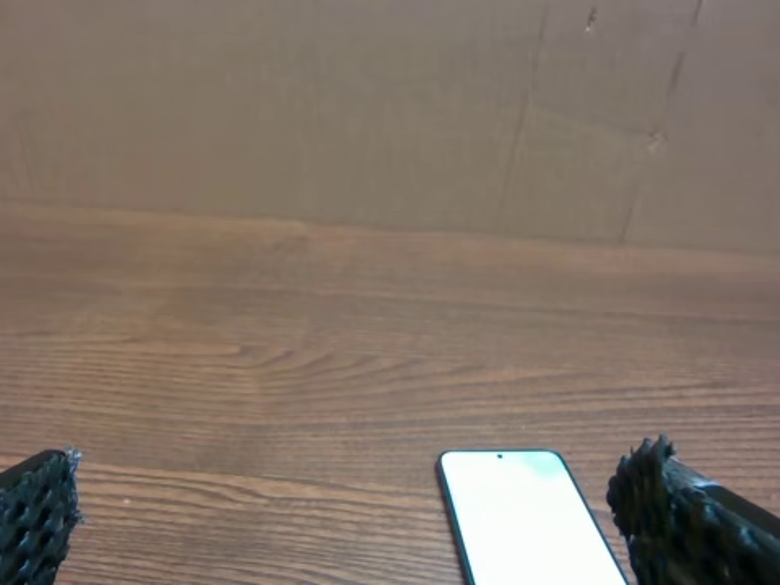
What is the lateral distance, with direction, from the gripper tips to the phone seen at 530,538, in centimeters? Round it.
I'd say 10 cm right.
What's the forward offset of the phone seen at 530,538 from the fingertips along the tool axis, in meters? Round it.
It's 0.12 m.
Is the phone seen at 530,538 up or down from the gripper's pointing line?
You'd move down.
